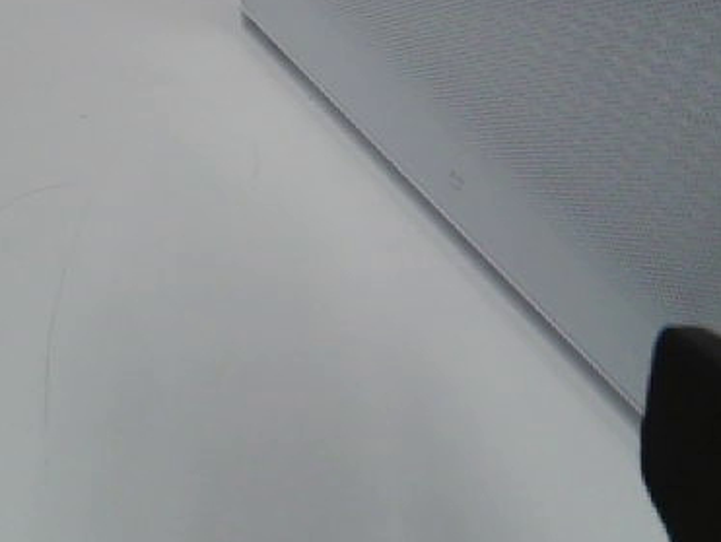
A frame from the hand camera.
Tell me how far into the scene pixel (55, 331) sits, measured from the camera. 15.7 inches.
Guess how far pixel (471, 364) is from the lens. 16.5 inches.
Between pixel (589, 30) and pixel (661, 169), how far is it? 2.1 inches.
Give me the depth of pixel (624, 96). 13.3 inches.
Using depth, how far is pixel (2, 253) from pixel (471, 364)? 8.3 inches.
Pixel (479, 509) is less than 7.8 inches from camera, true? Nope.
At what distance from the camera does pixel (589, 30) appear? 13.2 inches.
